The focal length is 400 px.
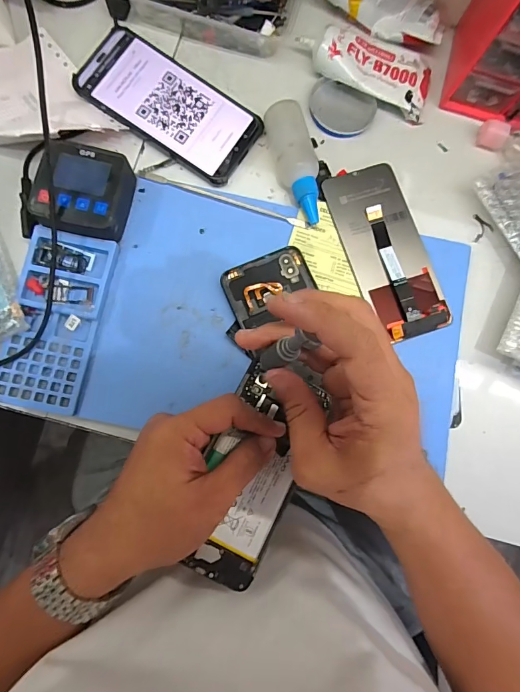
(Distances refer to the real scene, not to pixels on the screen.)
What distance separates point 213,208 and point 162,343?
129mm

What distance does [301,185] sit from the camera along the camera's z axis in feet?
1.165

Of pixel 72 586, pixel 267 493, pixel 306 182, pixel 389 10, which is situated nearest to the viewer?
pixel 72 586

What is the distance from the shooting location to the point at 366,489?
0.755ft

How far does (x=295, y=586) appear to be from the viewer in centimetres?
29.0

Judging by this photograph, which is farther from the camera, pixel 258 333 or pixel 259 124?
pixel 259 124

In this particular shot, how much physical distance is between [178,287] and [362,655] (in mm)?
296

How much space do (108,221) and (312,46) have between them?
0.844ft

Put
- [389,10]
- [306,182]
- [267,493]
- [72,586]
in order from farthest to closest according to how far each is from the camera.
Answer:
[389,10] > [306,182] > [267,493] > [72,586]

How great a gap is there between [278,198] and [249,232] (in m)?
0.049

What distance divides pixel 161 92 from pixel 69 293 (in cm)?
20.2

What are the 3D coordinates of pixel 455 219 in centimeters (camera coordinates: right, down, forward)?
(18.6, -12.1, 38.5)

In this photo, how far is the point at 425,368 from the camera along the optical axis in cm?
36.0

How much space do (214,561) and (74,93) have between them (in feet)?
1.347

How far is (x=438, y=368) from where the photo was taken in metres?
0.357

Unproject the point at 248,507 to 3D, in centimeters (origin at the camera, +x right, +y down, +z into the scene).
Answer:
(-0.8, 11.5, 28.9)

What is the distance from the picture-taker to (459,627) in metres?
0.281

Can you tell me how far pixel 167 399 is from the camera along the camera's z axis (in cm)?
33.6

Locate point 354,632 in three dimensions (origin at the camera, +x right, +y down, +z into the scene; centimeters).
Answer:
(6.2, 18.8, 26.5)

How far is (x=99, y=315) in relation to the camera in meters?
0.341

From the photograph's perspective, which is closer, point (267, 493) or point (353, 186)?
point (267, 493)

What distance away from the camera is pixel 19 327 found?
1.083ft

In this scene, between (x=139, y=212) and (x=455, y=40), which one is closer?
(x=139, y=212)
